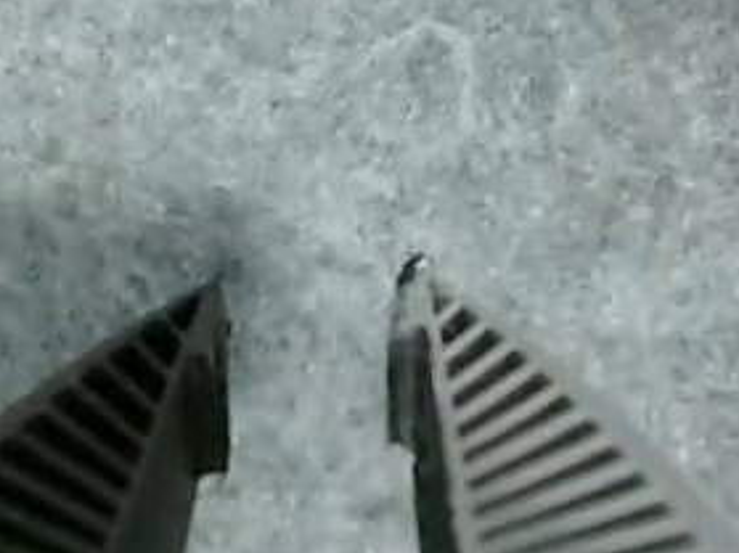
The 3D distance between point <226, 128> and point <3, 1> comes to 36mm.
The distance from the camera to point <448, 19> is 154mm.
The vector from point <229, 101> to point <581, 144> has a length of 46mm.
